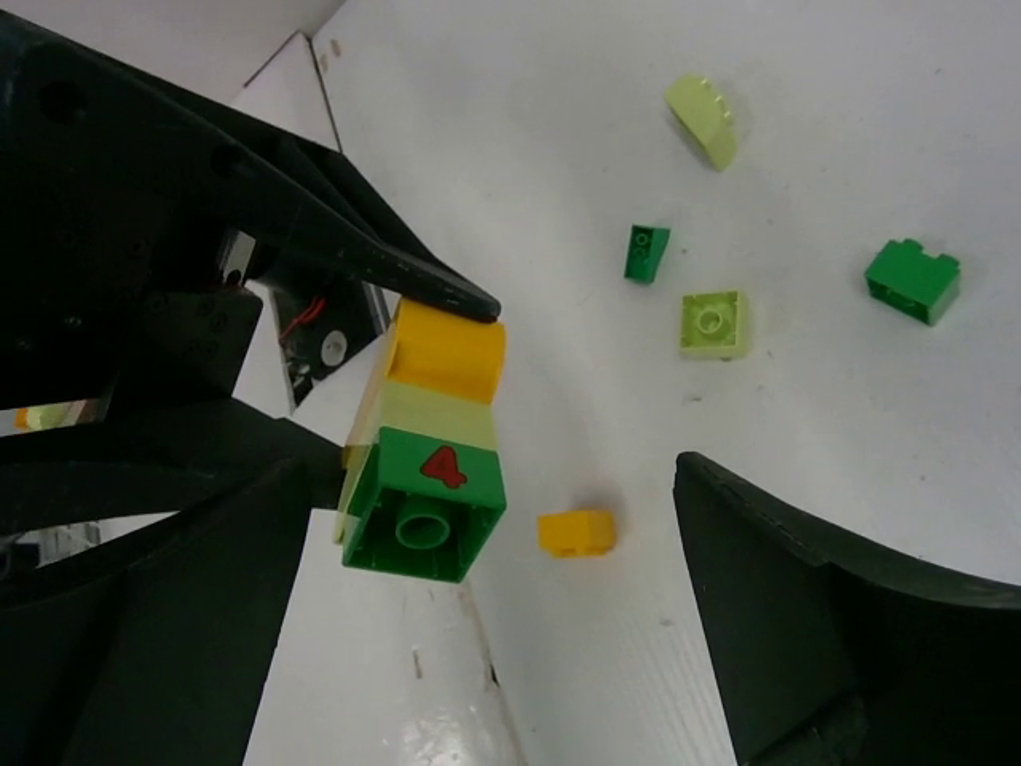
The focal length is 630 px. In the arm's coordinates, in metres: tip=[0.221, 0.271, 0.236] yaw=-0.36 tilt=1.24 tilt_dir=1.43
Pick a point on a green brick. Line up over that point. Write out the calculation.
Green brick: at (713, 318)
Where the gripper would land: (499, 470)
Offset right in the image ≈ 0.010 m
Offset up in the image ≈ 0.107 m
Image right, in the arm's axes = (cos(yaw), sin(yaw)) = (cos(-0.36), sin(-0.36)) = (0.936, -0.352)
Image up, in the arm's axes = (-sin(yaw), cos(yaw)) = (0.352, 0.936)
Move = offset right · image right + offset up · image up = 0.010 · (0.936, -0.352) + 0.107 · (0.352, 0.936) = (0.047, 0.097) m
New position = tip + move = (0.221, 0.271) + (0.047, 0.097) = (0.268, 0.368) m
Distance to move = √(0.047² + 0.097²) = 0.108 m
Lined up before moving (within 0.02 m)? 0.108 ≥ 0.02, so no
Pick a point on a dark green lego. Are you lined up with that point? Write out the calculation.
Dark green lego: at (916, 283)
Where the gripper would land: (499, 470)
Offset right in the image ≈ 0.101 m
Offset up in the image ≈ 0.096 m
Image right, in the arm's axes = (cos(yaw), sin(yaw)) = (cos(-0.36), sin(-0.36)) = (0.936, -0.352)
Image up, in the arm's axes = (-sin(yaw), cos(yaw)) = (0.352, 0.936)
Move = offset right · image right + offset up · image up = 0.101 · (0.936, -0.352) + 0.096 · (0.352, 0.936) = (0.128, 0.054) m
New position = tip + move = (0.221, 0.271) + (0.128, 0.054) = (0.349, 0.325) m
Distance to move = √(0.128² + 0.054²) = 0.139 m
Lined up (within 0.02 m)? 0.139 ≥ 0.02, so no
